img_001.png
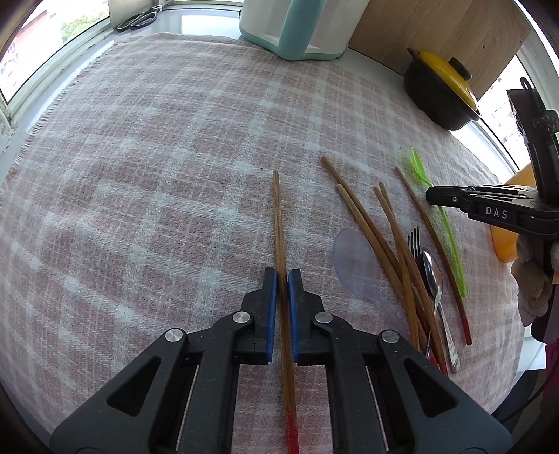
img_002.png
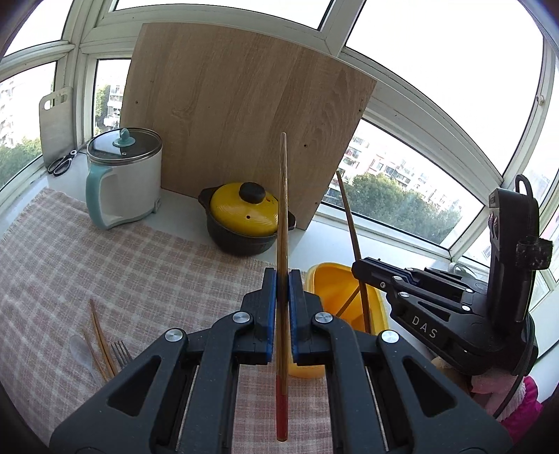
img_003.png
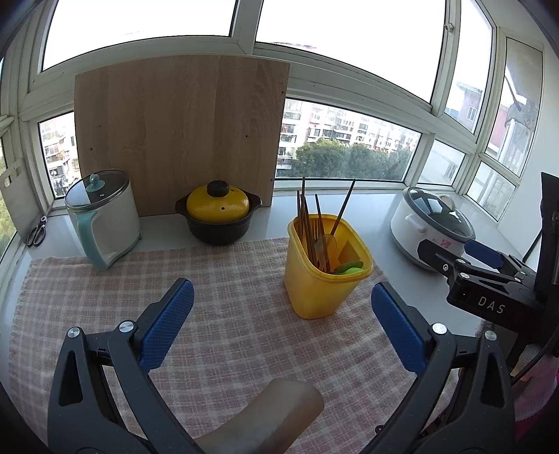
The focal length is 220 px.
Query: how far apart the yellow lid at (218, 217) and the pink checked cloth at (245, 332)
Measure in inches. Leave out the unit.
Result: 9.1
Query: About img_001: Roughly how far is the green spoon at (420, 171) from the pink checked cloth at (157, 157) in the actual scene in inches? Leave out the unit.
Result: 10.0
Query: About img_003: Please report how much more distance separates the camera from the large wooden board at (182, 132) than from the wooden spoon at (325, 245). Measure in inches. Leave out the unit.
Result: 2.6
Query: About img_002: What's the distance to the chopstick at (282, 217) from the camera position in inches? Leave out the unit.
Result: 5.7
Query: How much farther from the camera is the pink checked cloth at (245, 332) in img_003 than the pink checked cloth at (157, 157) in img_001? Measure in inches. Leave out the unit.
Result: 7.7
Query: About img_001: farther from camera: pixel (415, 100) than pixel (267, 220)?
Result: yes
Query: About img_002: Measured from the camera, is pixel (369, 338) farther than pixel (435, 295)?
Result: no
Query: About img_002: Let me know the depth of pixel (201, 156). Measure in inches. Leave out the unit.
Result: 17.7
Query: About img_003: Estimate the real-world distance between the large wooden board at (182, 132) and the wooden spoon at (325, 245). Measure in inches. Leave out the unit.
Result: 15.9
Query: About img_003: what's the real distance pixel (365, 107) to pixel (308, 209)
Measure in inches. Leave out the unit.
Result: 15.7
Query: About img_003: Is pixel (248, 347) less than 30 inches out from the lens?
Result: yes
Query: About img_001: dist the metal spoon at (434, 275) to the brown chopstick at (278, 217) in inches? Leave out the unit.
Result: 5.6
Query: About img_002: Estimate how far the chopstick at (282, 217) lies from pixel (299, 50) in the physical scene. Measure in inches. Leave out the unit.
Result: 15.0
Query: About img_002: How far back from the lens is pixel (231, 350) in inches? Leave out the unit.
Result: 2.5
